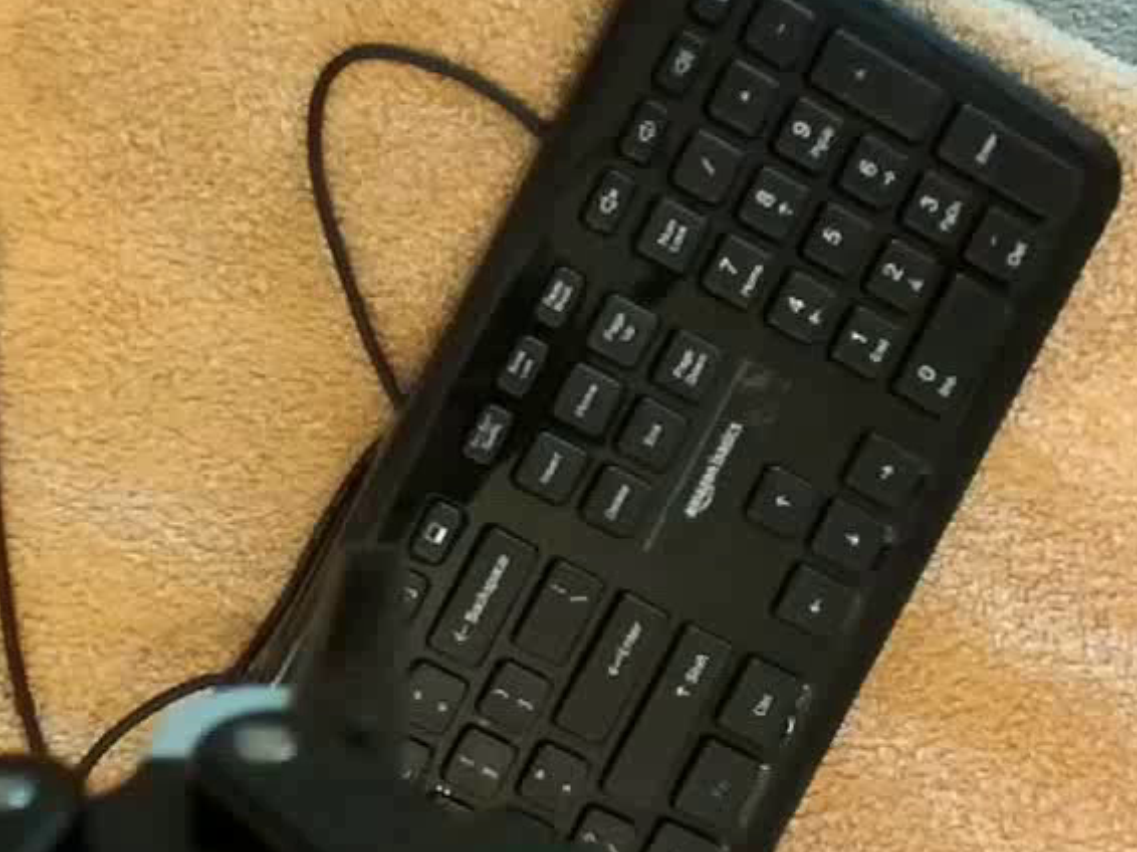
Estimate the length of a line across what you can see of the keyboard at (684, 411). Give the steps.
Actual size: about 13.7 cm
Endpoints: (464, 294), (935, 544)
Apparent size = sqrt((935 - 464)^2 + (544 - 294)^2) = 533 px
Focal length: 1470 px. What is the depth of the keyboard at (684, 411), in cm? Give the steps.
Depth = focal length * actual size / apparent size = 1470 * 13.7 / 533 = 37.8 cm
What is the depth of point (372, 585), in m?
0.15
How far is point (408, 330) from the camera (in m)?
0.38
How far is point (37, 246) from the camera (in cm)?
37.5
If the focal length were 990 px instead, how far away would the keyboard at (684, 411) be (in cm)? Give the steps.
Depth = focal length * actual size / apparent size = 990 * 13.7 / 533 = 25.4 cm
